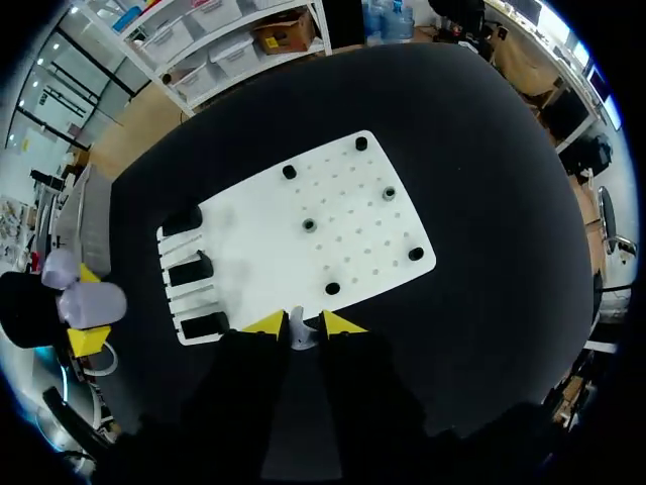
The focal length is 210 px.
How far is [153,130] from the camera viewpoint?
146.4cm

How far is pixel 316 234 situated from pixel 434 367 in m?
0.181

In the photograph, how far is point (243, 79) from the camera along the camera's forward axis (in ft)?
3.803

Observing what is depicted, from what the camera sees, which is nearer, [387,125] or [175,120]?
[387,125]

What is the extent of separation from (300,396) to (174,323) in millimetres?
175

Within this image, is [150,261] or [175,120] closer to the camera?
[150,261]

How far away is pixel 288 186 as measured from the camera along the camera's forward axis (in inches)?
8.34

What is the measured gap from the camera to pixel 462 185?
0.183 meters

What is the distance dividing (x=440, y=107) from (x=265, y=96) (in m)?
0.242

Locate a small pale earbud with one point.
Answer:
[300,331]

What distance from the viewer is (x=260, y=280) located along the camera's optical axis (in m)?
0.198

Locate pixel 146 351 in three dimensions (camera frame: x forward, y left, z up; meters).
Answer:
(0.215, 0.249, -0.175)

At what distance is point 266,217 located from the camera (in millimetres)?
210

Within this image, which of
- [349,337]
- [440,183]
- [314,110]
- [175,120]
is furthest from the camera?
[175,120]

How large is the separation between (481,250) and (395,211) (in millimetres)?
106

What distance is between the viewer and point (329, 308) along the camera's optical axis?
18.3cm

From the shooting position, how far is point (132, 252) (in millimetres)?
254

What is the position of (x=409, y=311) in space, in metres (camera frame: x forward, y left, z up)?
(0.173, -0.091, -0.070)
